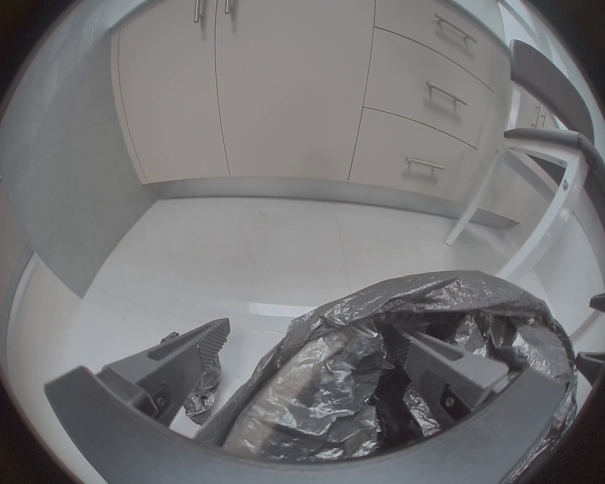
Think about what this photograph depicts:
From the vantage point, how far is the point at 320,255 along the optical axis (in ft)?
1.36

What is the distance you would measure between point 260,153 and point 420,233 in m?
0.59

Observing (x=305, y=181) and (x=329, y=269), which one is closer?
(x=329, y=269)

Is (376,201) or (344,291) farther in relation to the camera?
(376,201)

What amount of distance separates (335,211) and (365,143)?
0.24m

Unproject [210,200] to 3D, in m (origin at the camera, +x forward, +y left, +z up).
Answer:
(0.573, 0.353, 0.160)

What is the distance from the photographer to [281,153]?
43.0 centimetres

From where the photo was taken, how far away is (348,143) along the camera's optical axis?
0.40 meters

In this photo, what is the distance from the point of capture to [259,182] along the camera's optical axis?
556mm

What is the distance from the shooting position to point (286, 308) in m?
0.31

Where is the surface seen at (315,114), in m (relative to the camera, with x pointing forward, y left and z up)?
(0.351, -0.035, 0.326)

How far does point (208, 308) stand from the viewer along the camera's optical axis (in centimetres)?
29.5

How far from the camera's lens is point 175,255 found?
381mm

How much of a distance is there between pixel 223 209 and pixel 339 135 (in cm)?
43.9

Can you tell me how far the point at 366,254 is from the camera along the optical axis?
42.7 centimetres

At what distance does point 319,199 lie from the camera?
60.5 cm

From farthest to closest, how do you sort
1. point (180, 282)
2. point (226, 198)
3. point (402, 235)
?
point (226, 198)
point (402, 235)
point (180, 282)

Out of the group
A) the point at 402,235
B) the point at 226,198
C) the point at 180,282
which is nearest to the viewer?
the point at 180,282

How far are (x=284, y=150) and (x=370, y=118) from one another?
25.1 centimetres

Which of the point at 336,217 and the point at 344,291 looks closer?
the point at 344,291

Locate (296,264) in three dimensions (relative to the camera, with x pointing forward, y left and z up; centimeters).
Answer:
(39.1, 1.3, -5.4)

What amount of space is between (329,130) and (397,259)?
399 mm

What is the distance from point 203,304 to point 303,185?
0.48 m
